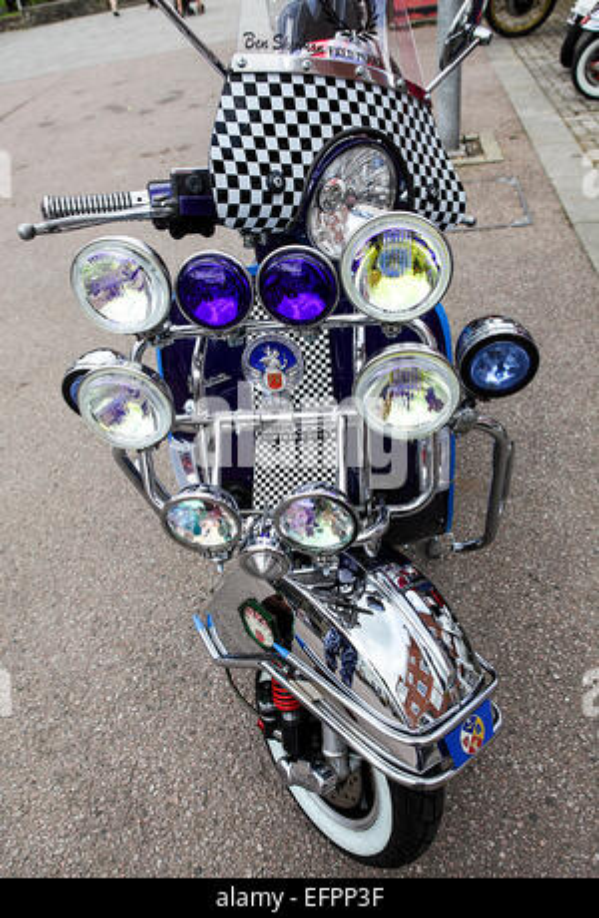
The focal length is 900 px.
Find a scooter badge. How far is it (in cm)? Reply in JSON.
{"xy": [274, 364], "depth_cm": 110.8}
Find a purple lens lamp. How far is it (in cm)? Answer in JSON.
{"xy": [298, 286], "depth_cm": 94.4}
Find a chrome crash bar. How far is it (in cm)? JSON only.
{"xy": [342, 424], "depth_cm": 111.6}
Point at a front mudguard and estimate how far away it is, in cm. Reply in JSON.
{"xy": [368, 661], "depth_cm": 103.1}
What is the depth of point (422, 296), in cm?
91.8
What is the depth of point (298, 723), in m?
1.183
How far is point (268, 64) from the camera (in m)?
0.995
